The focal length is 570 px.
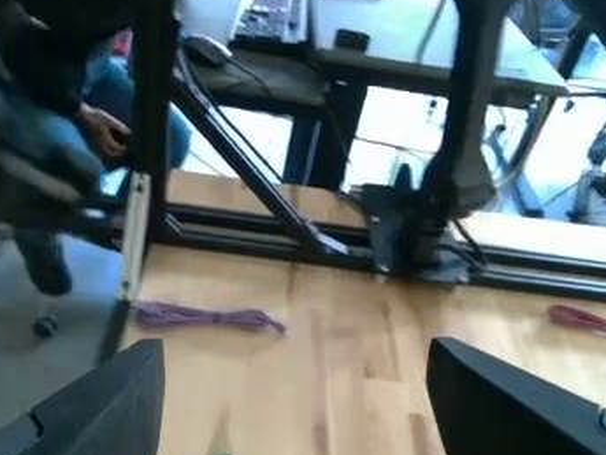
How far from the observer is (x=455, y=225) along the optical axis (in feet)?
2.879

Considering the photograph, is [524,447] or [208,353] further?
[208,353]

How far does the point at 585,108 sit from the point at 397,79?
276.4 cm

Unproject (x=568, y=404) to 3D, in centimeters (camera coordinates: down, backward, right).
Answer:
(2.4, -7.9, 3.6)

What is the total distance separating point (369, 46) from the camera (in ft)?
3.443

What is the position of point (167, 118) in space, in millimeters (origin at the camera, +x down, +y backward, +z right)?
(-123, -639, -154)

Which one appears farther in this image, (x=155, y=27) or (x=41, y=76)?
(x=41, y=76)

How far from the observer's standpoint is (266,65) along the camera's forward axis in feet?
3.671

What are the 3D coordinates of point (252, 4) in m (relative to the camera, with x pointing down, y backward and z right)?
(-0.500, -1.302, -0.118)

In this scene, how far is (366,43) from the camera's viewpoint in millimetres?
1042

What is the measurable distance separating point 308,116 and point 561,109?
2.714 meters

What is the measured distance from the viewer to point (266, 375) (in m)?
0.614

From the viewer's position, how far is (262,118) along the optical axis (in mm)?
1083

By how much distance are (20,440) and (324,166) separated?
1.104 m

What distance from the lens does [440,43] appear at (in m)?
1.124

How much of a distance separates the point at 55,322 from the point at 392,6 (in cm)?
124.4

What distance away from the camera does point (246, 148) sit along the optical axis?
2.201 ft

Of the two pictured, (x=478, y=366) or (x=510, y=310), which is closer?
(x=478, y=366)

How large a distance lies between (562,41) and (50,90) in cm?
232.0

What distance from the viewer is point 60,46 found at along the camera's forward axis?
132.6 cm

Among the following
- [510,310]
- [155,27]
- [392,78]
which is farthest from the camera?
[392,78]

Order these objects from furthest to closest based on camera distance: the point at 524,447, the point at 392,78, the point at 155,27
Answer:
1. the point at 392,78
2. the point at 155,27
3. the point at 524,447

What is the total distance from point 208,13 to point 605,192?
1.719m
